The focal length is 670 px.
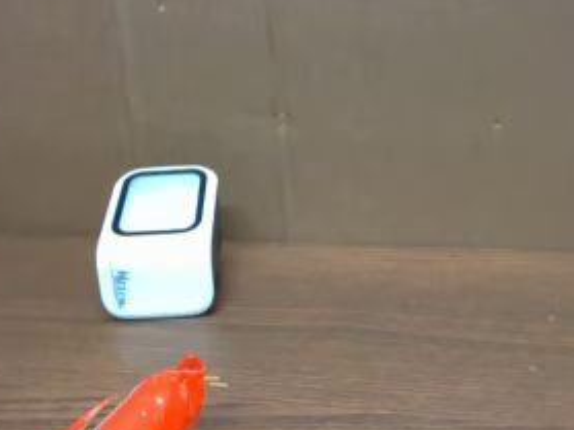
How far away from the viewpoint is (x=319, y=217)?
65.4 centimetres

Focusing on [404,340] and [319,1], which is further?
[319,1]

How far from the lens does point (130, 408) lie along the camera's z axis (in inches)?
13.05

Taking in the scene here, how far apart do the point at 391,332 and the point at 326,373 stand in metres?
0.071

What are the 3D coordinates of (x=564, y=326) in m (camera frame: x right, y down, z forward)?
(0.209, 0.083, 0.484)

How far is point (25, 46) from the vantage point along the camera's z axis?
26.39 inches

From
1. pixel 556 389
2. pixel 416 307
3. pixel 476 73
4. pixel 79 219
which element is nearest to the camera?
pixel 556 389

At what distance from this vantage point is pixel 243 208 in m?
0.671

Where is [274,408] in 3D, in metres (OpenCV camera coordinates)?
(-0.007, 0.123, 0.416)

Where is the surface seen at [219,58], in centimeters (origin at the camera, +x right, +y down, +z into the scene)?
(-6.1, -14.1, 62.5)

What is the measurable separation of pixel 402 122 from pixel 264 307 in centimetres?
20.8

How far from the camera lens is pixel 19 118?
0.699m

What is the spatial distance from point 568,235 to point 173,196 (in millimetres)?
355

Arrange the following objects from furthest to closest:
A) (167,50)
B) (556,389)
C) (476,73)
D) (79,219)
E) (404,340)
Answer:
(79,219) > (167,50) > (476,73) > (404,340) > (556,389)

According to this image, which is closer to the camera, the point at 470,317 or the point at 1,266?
the point at 470,317

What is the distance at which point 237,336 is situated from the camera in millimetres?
503

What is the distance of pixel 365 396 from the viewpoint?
1.379 feet

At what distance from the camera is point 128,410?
1.082ft

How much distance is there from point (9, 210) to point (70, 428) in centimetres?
45.3

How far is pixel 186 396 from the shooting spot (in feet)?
1.141

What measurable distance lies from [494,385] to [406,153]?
0.833 feet

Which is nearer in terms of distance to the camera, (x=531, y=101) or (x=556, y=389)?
(x=556, y=389)

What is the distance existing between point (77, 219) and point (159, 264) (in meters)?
0.239
